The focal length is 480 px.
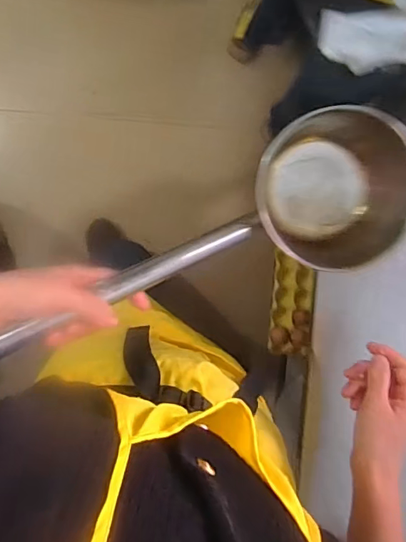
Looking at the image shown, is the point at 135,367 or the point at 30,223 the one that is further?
the point at 30,223

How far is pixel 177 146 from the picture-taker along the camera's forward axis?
1677 mm

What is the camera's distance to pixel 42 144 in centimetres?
168.8

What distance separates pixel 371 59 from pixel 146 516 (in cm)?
56.8

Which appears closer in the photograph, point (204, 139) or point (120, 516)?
point (120, 516)

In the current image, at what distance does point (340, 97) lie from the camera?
1.08 meters

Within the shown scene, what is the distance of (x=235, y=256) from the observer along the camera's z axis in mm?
1534

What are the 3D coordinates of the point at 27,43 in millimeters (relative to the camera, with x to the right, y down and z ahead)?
(-621, -807, 1586)

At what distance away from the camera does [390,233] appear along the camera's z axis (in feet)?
1.68

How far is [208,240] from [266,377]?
3.647 ft

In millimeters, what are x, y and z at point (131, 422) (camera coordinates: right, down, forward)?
(-55, 111, 364)

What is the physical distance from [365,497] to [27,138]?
1.59m

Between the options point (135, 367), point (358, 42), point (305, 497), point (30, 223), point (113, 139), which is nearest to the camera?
point (135, 367)

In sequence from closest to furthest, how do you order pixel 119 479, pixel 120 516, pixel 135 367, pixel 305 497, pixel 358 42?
pixel 120 516 → pixel 119 479 → pixel 135 367 → pixel 358 42 → pixel 305 497

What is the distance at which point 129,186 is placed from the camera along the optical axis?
1.73 m

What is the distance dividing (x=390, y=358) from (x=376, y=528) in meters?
0.16

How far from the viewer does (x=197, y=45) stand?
1541mm

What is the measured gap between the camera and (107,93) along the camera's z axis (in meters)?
1.64

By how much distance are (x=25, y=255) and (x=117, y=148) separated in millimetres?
517

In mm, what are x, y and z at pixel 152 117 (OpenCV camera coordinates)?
(-186, -552, 1657)

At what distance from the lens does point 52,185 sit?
1.72 metres

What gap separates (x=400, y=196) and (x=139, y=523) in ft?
1.29

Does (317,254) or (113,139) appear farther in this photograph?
(113,139)
